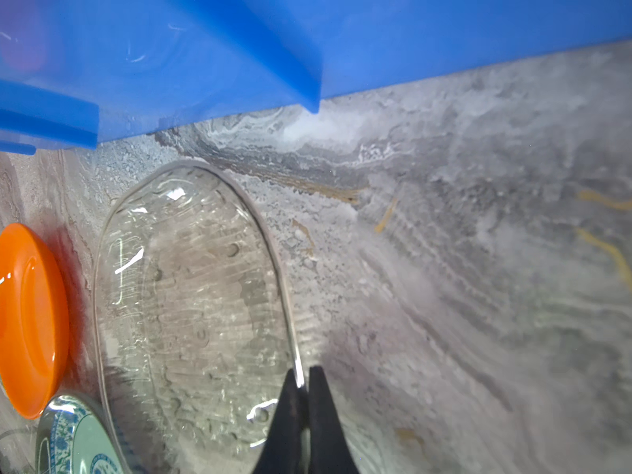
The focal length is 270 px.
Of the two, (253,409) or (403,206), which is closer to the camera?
(403,206)

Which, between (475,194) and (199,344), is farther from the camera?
(199,344)

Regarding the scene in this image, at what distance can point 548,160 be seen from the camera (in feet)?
0.24

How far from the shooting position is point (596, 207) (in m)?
0.07

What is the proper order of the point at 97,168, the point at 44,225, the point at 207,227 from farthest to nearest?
the point at 44,225 → the point at 97,168 → the point at 207,227

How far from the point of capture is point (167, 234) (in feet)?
0.48

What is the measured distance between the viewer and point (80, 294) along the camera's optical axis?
7.77 inches

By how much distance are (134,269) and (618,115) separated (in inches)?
8.41

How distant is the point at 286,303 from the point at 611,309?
95mm

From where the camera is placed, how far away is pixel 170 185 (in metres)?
0.14

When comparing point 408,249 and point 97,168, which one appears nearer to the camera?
point 408,249

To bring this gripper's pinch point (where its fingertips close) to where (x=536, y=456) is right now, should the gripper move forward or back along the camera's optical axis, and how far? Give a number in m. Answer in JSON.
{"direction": "back", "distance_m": 0.018}

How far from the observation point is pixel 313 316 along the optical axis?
0.350ft

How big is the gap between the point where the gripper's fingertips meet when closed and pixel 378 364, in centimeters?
2.8

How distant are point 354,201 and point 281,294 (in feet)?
0.16

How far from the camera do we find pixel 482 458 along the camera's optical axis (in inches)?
3.26

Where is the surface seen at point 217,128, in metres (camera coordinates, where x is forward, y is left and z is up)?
(0.126, 0.048, 0.050)

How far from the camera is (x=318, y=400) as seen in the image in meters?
0.08

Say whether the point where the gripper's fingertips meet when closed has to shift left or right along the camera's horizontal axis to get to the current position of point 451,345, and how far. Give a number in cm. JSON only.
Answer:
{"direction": "right", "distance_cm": 4.8}

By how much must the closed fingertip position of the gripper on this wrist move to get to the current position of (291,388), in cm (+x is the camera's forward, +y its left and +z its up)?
(-1.3, 0.2, 0.5)

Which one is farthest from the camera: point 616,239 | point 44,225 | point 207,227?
point 44,225

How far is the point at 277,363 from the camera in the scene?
4.50 inches

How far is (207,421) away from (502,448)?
0.13 metres

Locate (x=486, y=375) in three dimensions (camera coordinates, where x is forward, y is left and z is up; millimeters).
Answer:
(82, -50, -38)

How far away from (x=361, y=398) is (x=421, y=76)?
104 millimetres

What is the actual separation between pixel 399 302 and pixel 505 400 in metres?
0.04

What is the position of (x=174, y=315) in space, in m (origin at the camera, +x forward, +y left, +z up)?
(0.144, 0.079, -0.041)
